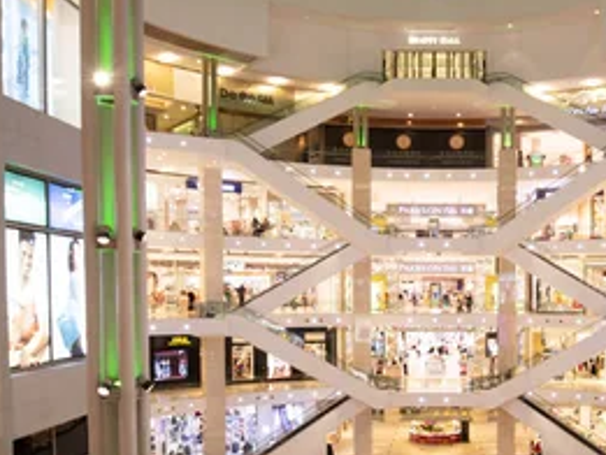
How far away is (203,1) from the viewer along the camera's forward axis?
28.7 meters

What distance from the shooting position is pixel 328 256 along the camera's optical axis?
1244 inches

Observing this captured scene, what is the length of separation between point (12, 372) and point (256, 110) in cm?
2168

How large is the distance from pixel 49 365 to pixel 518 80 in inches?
845

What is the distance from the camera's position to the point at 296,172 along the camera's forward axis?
31.7 m

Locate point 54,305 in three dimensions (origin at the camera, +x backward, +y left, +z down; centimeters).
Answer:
(-1531, 406, 124)

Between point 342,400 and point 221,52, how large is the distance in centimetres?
1323

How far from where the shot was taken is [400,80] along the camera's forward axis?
31.8m

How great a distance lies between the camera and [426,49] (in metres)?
32.1

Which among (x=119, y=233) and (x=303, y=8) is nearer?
(x=119, y=233)

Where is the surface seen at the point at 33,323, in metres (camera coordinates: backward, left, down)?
(-14.61, 4.18, 1.46)

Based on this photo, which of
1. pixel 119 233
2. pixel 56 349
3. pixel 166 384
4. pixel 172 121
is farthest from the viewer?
pixel 166 384

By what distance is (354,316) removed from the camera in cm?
3289

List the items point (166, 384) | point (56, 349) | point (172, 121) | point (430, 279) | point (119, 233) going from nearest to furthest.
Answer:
point (119, 233)
point (56, 349)
point (172, 121)
point (166, 384)
point (430, 279)

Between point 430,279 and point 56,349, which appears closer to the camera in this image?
point 56,349

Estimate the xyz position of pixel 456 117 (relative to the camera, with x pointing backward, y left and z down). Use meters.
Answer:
(-38.00, -6.96, -5.01)

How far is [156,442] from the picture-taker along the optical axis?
33269 millimetres

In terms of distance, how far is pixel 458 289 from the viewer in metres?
44.2

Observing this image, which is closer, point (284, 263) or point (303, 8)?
point (303, 8)

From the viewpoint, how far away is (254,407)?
119 ft

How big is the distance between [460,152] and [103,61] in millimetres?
30506

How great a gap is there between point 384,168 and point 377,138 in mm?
5921

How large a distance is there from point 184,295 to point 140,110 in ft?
82.9
